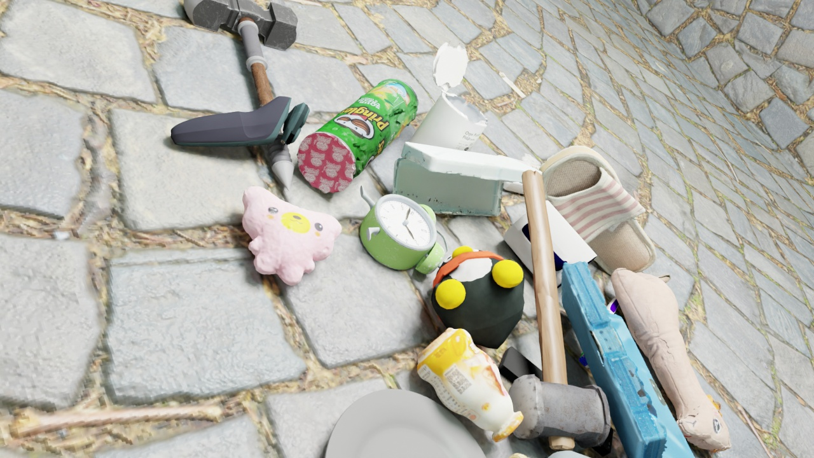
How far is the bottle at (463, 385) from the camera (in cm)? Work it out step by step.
Opposite edges: (430, 342), (510, 434)
True size ≈ 11.6 cm
Apparent size = √((510 − 430)² + (434 − 342)²) = 122 px
Focal length ≈ 580 px
Depth = focal length × true size / apparent size = 580 × 11.6 / 122 = 55.1 cm
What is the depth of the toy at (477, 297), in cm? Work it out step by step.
Opposite edges: (478, 250), (478, 345)
True size ≈ 10.2 cm
Apparent size = 345 − 250 = 95 px
Depth = focal length × true size / apparent size = 580 × 10.2 / 95 = 62.3 cm
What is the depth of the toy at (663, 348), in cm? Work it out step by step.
Opposite edges: (636, 272), (709, 450)
True size ≈ 26.4 cm
Apparent size = √((709 − 636)² + (450 − 272)²) = 192 px
Depth = focal length × true size / apparent size = 580 × 26.4 / 192 = 79.8 cm
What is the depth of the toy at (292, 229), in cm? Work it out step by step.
Opposite edges: (243, 193), (340, 233)
True size ≈ 10.0 cm
Apparent size = √((340 − 243)² + (233 − 193)²) = 105 px
Depth = focal length × true size / apparent size = 580 × 10.0 / 105 = 55.2 cm
